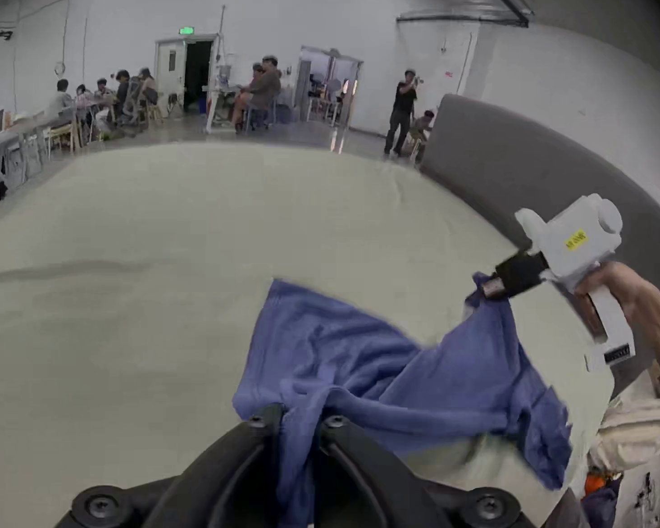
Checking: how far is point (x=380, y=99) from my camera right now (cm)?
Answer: roughly 653 cm
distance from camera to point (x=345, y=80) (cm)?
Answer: roughly 603 cm
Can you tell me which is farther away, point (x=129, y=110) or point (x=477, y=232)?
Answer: point (x=129, y=110)
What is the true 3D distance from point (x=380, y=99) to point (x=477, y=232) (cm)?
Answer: roughly 744 cm
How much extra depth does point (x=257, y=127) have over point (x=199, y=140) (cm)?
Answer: roughly 116 cm
